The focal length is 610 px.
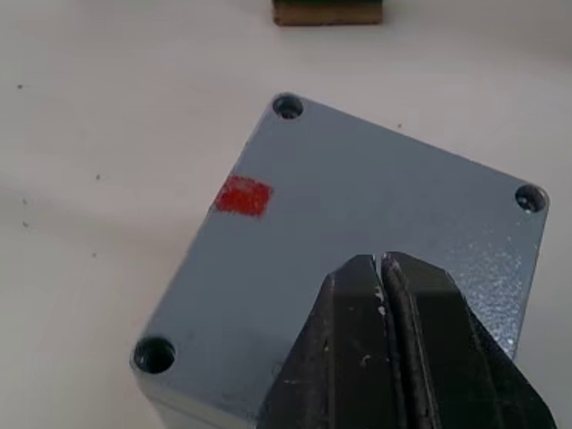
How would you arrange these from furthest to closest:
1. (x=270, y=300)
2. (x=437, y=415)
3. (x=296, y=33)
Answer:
(x=296, y=33), (x=270, y=300), (x=437, y=415)

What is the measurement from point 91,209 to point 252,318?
94mm

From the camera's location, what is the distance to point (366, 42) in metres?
0.241

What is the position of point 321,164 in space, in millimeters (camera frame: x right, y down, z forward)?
(8, -12, 142)

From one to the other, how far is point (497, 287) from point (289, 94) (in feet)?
0.224

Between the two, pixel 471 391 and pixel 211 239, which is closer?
pixel 471 391

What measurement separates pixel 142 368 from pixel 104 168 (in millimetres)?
101

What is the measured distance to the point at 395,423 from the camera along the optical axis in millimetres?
60

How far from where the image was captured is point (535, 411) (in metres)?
0.061

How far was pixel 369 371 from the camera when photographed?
6.4cm

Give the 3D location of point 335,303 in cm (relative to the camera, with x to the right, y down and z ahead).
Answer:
(0.6, 1.1, 7.3)

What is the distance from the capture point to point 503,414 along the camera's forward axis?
0.061 meters

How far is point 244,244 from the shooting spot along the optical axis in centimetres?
13.0

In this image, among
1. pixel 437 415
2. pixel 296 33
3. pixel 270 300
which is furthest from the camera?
pixel 296 33

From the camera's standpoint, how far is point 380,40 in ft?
0.794

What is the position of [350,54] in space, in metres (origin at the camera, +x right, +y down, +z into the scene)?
(0.025, -0.062, 0.238)

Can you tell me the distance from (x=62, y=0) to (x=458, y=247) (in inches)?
7.48

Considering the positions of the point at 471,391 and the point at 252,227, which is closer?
the point at 471,391

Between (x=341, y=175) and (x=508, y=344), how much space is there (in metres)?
0.052

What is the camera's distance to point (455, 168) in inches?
5.64

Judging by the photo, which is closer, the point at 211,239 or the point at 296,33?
the point at 211,239

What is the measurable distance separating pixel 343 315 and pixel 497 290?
0.069 metres

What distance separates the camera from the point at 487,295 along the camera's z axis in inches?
5.00
